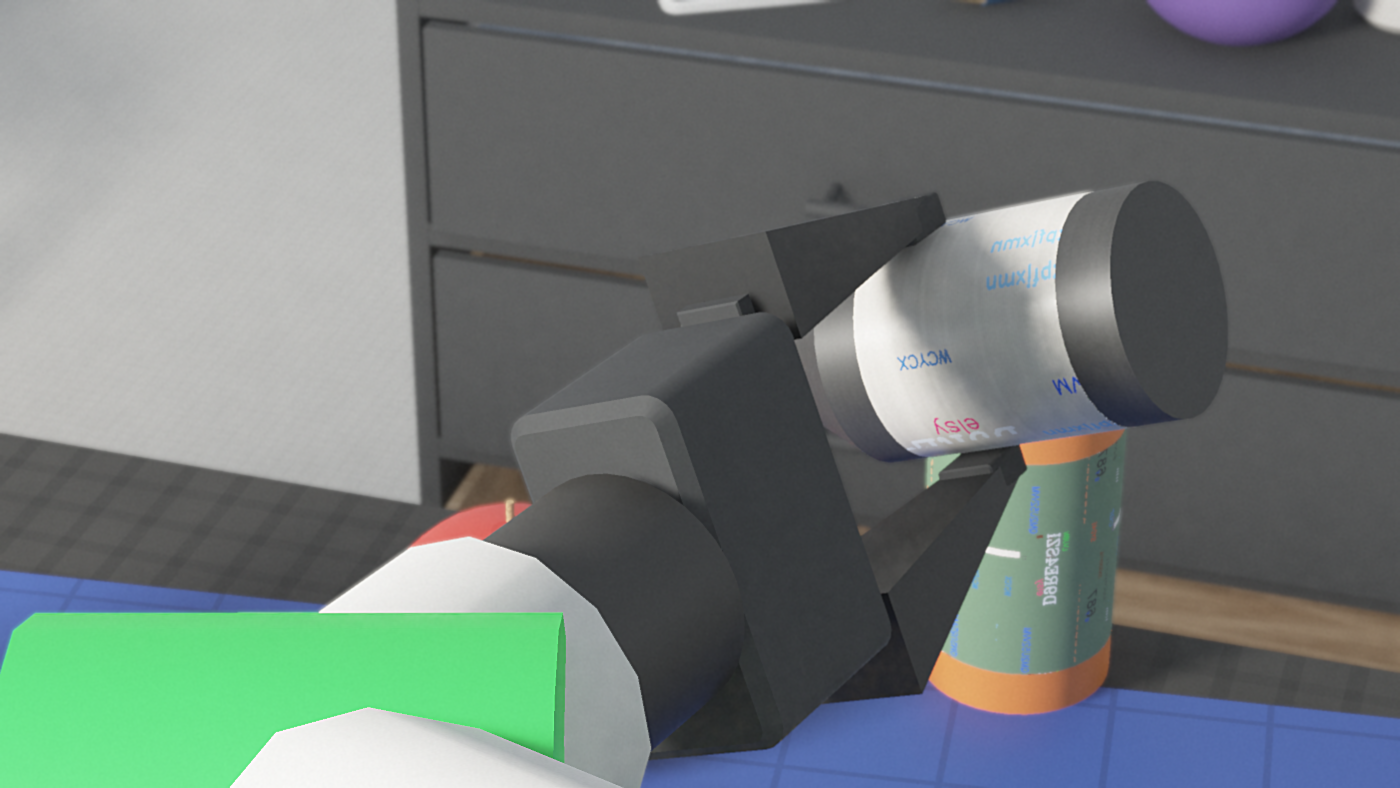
Determine whether the bottle at pixel (1028,329) is positioned at a distance of less than 50 cm from the camera. Return JSON. Answer: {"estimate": false}
From the camera, how far is point (1073,363) (centimetres)? A rough figure will do. Return JSON. Answer: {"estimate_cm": 79}
How far is point (1127,534) from me, looking through this camera (centimetres)? A rough figure will do. Return JSON. Answer: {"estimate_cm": 206}
Please report the distance between the lens and point (531,363). Measure in centimetres. A rough figure will do. Return JSON. Answer: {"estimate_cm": 213}
Compute the depth of point (993,554) in camera coordinates. Measure in centimetres. A rough figure will do. Return JSON. Answer: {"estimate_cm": 101}
Report the depth value at point (54,123). Measure in centimetres. A rough figure will do. Return JSON. Answer: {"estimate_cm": 337}
Give the depth of point (66,315) relative to the camera. Measure in centimetres. A rough figure will do. Return JSON. Answer: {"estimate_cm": 302}
How far does the camera sit from point (86,606) (centimetres)? A rough figure will do. Return JSON. Answer: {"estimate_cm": 109}
